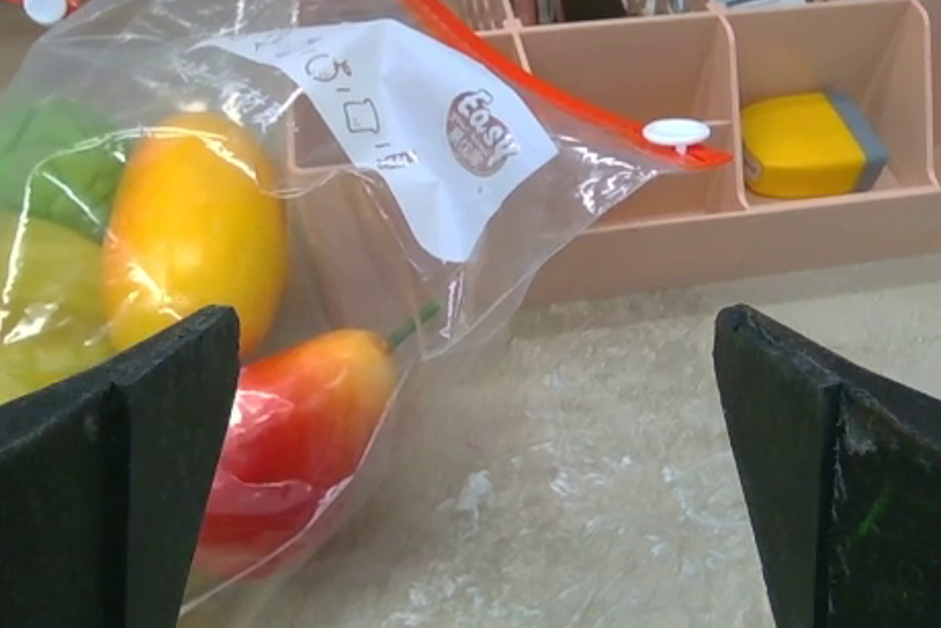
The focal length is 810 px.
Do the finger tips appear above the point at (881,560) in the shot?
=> Yes.
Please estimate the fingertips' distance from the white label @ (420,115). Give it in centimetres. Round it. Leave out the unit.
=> 9
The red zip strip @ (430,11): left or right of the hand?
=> left
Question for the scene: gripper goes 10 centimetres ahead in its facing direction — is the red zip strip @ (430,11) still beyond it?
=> Yes.
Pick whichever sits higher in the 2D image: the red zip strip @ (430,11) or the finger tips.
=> The red zip strip @ (430,11).
